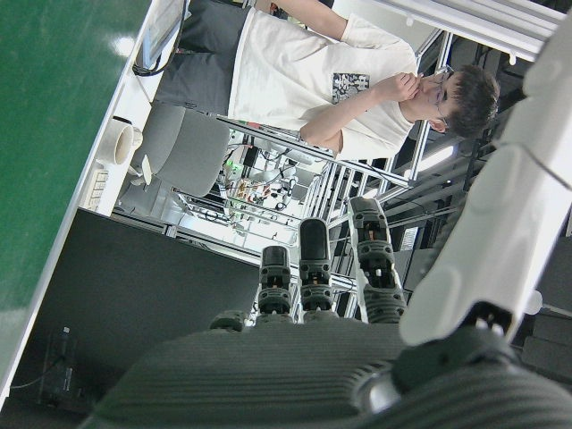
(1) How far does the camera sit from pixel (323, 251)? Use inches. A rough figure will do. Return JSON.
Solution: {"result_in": 9}
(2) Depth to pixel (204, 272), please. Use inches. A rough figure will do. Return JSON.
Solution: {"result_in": 22}
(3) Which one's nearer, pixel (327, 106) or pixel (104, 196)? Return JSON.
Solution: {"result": "pixel (104, 196)"}
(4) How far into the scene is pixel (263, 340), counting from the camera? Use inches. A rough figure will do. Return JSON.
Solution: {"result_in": 3}
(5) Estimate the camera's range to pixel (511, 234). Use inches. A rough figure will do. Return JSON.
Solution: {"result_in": 3}
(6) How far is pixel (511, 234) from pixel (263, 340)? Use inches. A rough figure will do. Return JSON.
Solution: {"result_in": 2}
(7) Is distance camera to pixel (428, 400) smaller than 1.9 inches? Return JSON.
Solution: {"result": false}
